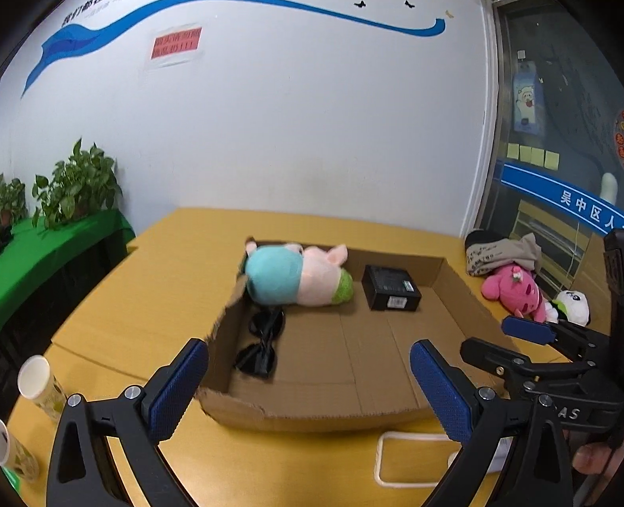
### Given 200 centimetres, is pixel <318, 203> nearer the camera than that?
Yes.

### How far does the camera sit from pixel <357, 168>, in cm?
Roughly 92.7 centimetres.

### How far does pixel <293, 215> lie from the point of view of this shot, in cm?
Estimated at 96.8 centimetres.

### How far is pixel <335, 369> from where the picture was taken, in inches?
Close to 12.5 inches.

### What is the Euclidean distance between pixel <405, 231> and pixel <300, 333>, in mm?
775 millimetres

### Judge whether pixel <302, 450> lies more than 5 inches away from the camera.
Yes.

